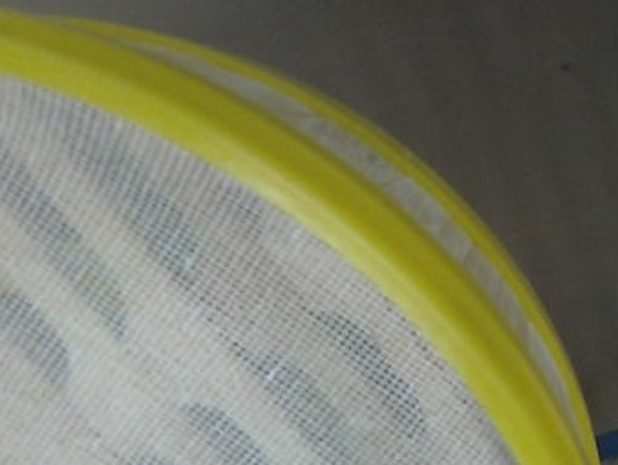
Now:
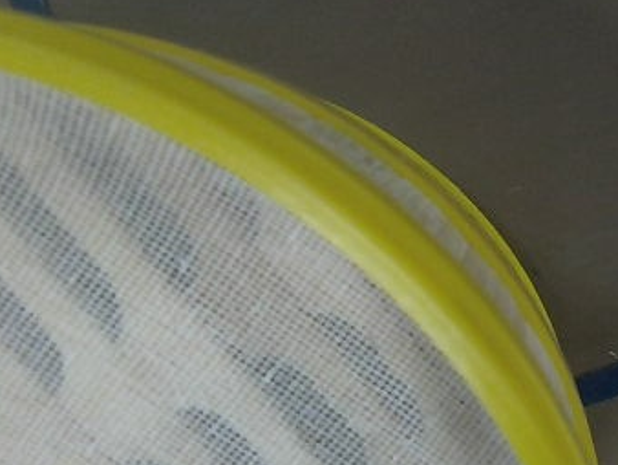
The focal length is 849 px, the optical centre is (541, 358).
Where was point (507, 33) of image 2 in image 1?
hidden
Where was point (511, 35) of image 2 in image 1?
hidden
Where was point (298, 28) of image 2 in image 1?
hidden
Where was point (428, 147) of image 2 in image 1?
hidden
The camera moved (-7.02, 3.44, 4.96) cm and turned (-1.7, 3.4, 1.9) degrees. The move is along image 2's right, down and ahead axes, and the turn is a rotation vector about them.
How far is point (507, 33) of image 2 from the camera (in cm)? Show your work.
Same point in image 1: hidden, so can't triangulate
Estimated depth ~ 22.6 cm
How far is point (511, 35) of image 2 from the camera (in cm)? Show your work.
Same point in image 1: hidden, so can't triangulate
Estimated depth ~ 22.6 cm
